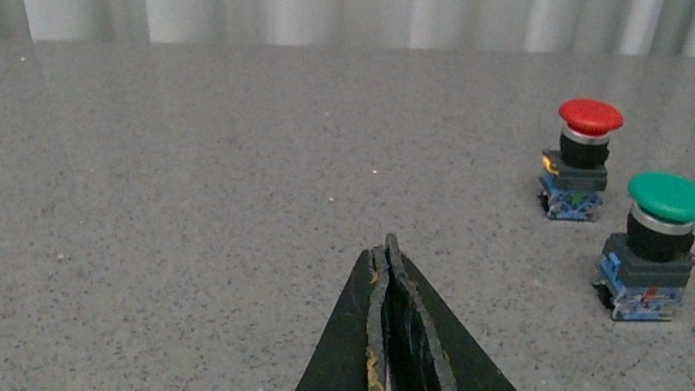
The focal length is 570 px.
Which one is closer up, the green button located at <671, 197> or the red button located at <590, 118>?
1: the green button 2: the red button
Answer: 1
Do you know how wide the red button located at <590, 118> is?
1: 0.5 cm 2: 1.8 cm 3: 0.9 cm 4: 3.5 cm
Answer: 4
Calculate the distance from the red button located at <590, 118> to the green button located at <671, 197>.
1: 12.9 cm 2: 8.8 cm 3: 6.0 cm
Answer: 2
